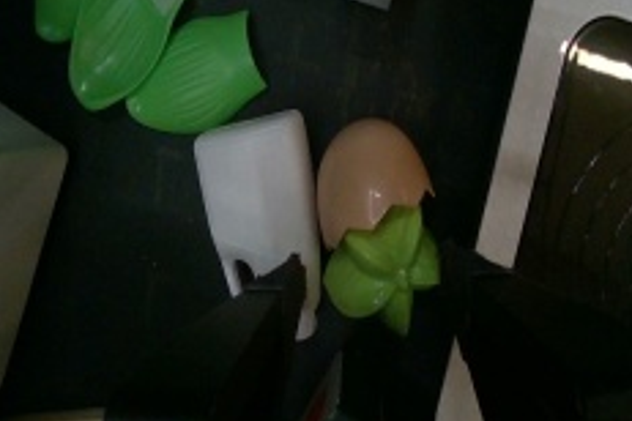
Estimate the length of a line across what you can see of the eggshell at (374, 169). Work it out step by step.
Physical size: about 3.7 cm
Opposite edges: (317, 199), (414, 149)
Size in the image = sqrt((414 - 317)^2 + (199 - 149)^2) = 109 px
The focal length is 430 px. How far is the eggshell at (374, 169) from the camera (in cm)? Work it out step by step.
Distance = focal length * physical size / size in the image = 430 * 3.7 / 109 = 14.6 cm
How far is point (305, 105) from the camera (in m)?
0.174
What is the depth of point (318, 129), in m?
0.176
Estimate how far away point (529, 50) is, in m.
0.137
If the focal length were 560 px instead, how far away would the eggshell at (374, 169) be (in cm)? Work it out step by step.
Distance = focal length * physical size / size in the image = 560 * 3.7 / 109 = 19.0 cm
